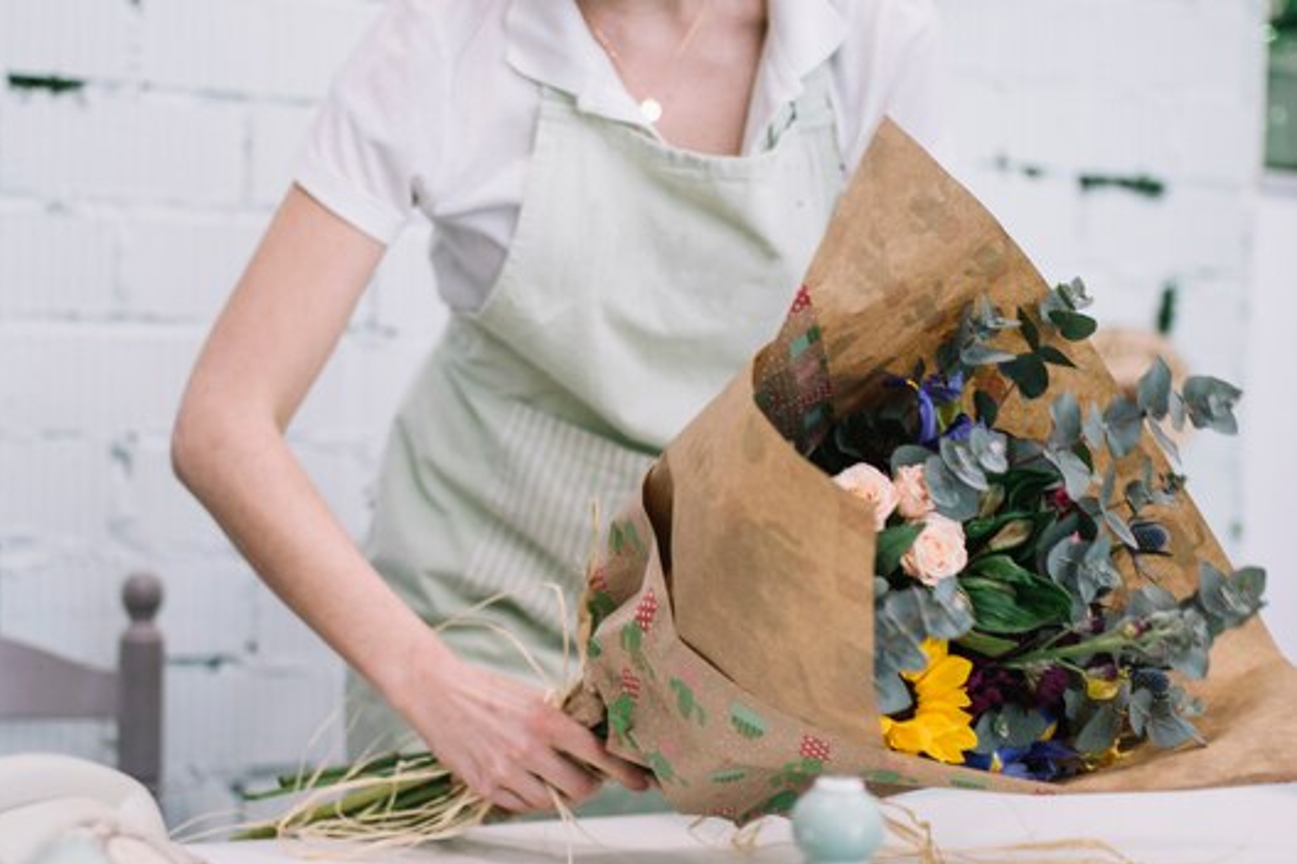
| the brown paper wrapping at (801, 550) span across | 0.4 m |
